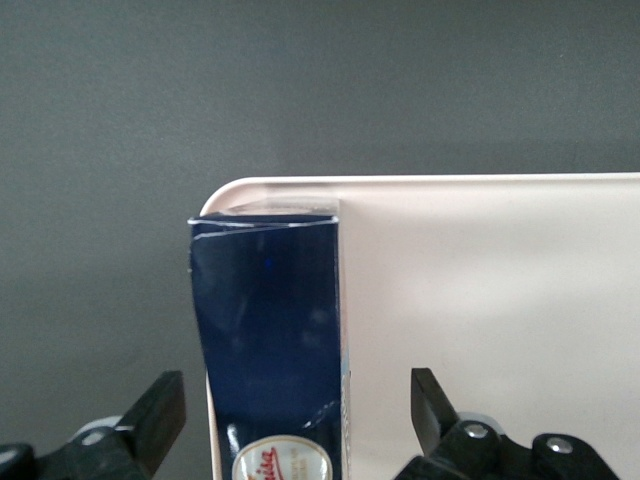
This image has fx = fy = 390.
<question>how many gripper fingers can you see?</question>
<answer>two fingers</answer>
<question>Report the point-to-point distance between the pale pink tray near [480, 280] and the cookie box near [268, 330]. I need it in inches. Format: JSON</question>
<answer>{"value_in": 5.5}</answer>
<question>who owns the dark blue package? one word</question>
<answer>Unknown</answer>
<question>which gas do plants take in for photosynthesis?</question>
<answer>carbon dioxide</answer>
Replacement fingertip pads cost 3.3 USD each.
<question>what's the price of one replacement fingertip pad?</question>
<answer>One replacement fingertip pad costs 3.3 USD.</answer>
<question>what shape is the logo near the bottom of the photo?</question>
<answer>It looks round or oval, though the bottom is cut off.</answer>
